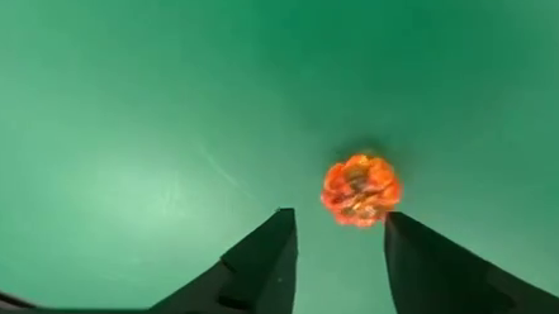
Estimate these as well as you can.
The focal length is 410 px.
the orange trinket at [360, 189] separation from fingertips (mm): 11
